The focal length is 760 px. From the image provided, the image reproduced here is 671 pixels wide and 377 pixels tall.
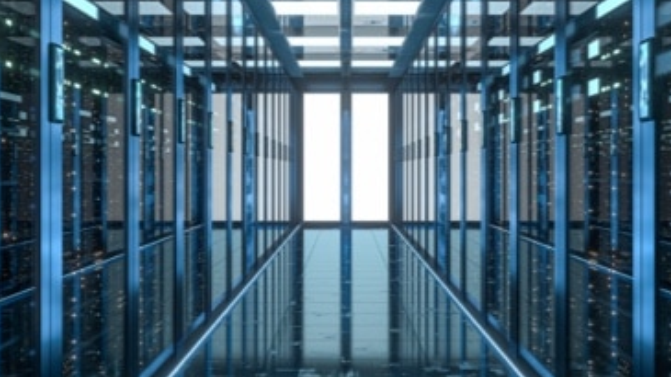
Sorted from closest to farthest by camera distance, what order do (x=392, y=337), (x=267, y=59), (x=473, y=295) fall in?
(x=392, y=337), (x=473, y=295), (x=267, y=59)

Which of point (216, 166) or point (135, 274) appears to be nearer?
point (135, 274)

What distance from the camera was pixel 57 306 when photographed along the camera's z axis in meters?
3.44

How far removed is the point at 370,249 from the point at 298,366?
10221mm

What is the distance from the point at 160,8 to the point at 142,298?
3216 millimetres

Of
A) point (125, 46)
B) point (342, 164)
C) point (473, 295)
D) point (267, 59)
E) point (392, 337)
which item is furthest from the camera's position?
point (342, 164)

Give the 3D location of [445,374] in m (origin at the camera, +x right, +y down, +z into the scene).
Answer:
(0.77, 1.30, 5.25)

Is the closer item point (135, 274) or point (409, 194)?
point (135, 274)

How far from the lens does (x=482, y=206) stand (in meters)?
9.08

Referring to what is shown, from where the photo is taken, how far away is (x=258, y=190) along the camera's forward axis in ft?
45.8

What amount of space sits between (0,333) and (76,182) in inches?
132

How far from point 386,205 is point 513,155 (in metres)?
16.9

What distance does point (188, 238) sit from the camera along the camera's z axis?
287 inches

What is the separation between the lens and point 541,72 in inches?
289

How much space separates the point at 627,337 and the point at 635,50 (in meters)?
3.75

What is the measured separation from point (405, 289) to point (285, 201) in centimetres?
998

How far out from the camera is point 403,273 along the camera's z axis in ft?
37.0

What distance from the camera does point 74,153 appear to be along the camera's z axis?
11.8 m

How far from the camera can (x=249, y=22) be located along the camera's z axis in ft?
38.5

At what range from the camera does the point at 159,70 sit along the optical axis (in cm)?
777

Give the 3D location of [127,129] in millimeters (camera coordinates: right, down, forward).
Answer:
(-1288, -363, 4724)

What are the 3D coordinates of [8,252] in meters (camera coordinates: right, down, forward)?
(-5.04, 1.00, 11.72)

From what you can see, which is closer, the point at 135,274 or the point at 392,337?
the point at 135,274
